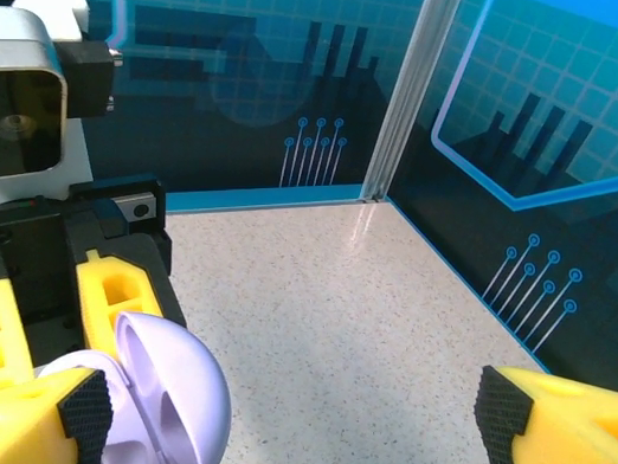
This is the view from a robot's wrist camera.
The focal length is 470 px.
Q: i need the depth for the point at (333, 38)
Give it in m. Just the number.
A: 0.750
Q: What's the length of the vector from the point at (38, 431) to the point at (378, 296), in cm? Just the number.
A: 64.4
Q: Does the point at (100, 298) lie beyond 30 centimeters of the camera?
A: no
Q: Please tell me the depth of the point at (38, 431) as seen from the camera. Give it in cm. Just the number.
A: 6.8
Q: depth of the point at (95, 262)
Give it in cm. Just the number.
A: 14.2
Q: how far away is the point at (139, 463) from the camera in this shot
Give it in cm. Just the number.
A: 10.2
